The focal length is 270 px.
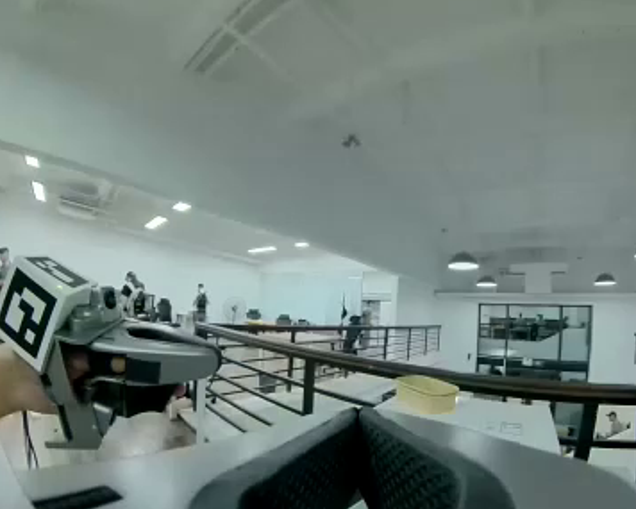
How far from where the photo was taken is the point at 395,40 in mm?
2043

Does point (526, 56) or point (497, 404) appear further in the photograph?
point (526, 56)

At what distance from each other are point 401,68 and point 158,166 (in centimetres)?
248.3

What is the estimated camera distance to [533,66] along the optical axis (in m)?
1.784

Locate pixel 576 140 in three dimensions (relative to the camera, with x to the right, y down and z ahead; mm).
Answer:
(2942, -1449, 2209)

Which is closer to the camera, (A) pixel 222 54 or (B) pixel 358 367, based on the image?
(B) pixel 358 367

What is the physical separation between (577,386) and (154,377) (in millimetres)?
1171

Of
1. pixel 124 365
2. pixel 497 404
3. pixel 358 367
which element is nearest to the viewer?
pixel 124 365

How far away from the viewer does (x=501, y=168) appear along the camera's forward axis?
3.089 meters

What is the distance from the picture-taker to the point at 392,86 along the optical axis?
2.496 meters

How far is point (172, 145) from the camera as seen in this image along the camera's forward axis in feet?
8.050

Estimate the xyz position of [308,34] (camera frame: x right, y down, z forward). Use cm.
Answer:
(-14.9, -195.9, 209.9)

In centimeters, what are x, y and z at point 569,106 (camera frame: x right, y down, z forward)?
(252.6, -165.2, 192.8)

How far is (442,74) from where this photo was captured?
2228 millimetres

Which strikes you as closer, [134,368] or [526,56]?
[134,368]

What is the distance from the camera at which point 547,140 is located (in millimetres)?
2399

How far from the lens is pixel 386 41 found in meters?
2.076

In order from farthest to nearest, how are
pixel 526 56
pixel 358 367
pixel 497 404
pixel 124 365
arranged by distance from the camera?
pixel 526 56 > pixel 358 367 > pixel 497 404 > pixel 124 365

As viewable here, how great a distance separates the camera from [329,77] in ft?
8.230

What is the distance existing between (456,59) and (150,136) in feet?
9.552

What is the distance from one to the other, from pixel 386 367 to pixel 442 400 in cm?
61.9

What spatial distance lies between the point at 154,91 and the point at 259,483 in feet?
10.304

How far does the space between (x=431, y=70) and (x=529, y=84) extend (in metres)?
1.006
